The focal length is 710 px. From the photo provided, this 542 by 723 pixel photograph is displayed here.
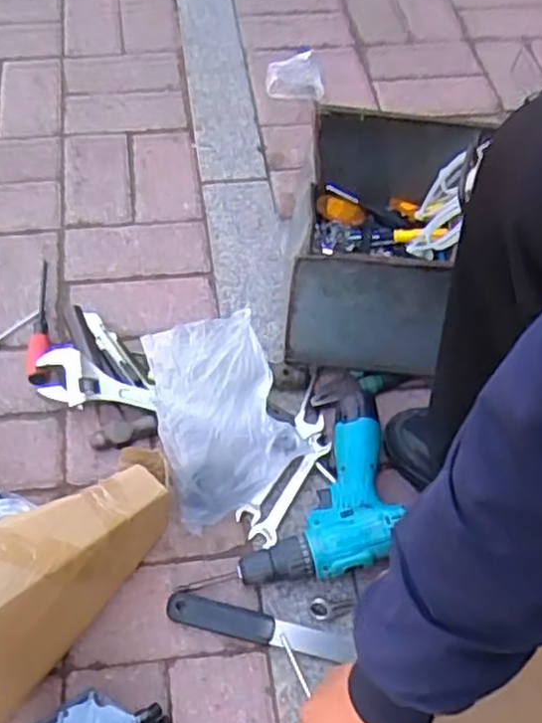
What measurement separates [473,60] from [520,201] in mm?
848

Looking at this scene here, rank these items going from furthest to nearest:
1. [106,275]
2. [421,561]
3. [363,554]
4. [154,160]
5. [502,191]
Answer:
1. [154,160]
2. [106,275]
3. [363,554]
4. [502,191]
5. [421,561]

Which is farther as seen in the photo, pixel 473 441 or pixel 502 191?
pixel 502 191

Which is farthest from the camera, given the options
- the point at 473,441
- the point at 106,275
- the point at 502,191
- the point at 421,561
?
the point at 106,275

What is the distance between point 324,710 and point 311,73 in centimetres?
95.6

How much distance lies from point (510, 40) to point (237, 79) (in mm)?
450

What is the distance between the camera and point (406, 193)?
1003 millimetres

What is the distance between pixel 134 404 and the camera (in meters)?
0.813

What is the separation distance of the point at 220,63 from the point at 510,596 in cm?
104.8

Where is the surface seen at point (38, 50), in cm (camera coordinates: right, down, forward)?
(-37.8, -50.2, 118.1)

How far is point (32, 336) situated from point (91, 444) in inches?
6.39

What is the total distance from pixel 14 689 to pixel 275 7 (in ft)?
3.789

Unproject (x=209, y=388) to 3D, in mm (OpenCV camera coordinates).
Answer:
(-62, 28, 711)

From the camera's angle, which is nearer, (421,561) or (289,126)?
(421,561)

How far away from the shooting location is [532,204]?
46.1cm

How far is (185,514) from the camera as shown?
723mm

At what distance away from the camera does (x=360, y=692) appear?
52.4 cm

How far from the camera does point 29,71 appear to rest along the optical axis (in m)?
1.159

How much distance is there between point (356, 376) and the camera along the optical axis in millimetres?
862

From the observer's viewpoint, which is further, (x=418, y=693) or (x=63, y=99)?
(x=63, y=99)

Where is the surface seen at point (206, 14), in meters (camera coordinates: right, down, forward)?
(-0.114, -0.597, 1.286)

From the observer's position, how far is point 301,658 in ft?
2.228

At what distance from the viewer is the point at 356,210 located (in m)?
0.977
